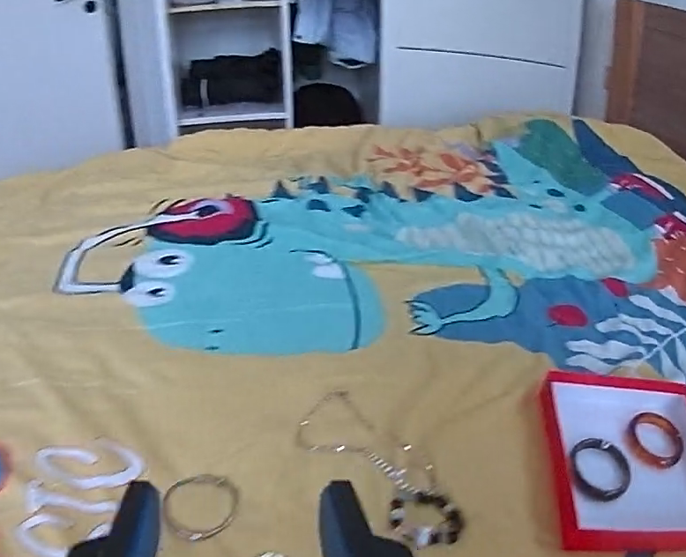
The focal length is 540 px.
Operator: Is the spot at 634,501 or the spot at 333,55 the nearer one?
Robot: the spot at 634,501
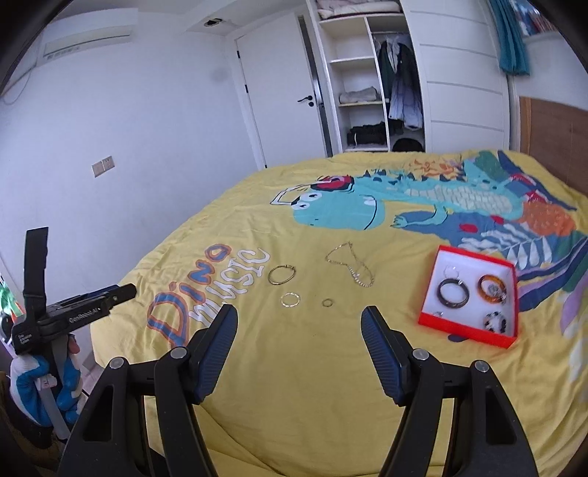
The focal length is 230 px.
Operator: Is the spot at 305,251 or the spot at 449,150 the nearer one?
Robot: the spot at 305,251
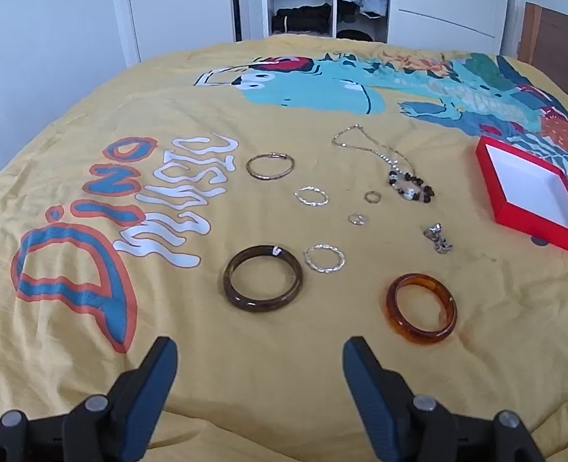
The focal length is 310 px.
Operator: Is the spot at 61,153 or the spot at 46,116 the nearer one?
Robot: the spot at 61,153
